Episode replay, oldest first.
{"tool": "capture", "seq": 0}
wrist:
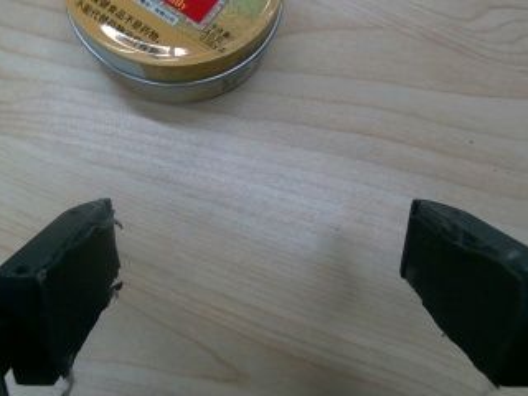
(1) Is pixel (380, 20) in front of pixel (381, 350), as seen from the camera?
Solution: nope
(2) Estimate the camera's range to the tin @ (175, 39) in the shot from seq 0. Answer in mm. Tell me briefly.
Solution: Depth: 102 mm.
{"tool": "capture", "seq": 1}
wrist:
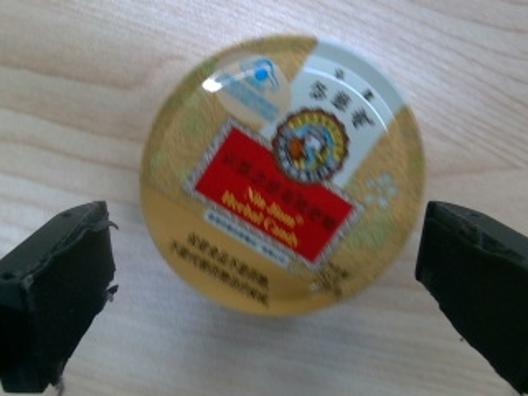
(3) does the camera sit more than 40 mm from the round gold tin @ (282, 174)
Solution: yep
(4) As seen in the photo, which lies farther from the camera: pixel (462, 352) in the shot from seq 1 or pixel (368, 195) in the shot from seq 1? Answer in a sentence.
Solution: I'd go with pixel (462, 352) in the shot from seq 1.
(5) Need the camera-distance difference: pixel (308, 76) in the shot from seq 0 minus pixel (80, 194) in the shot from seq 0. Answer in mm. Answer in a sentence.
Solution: I'd say 20 mm.
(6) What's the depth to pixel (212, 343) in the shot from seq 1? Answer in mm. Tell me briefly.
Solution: Approximately 121 mm.
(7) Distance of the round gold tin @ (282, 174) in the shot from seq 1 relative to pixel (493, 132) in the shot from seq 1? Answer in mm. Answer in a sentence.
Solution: The distance is about 71 mm.
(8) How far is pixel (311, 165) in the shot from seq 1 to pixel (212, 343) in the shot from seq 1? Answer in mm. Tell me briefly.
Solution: Straight line: 73 mm.
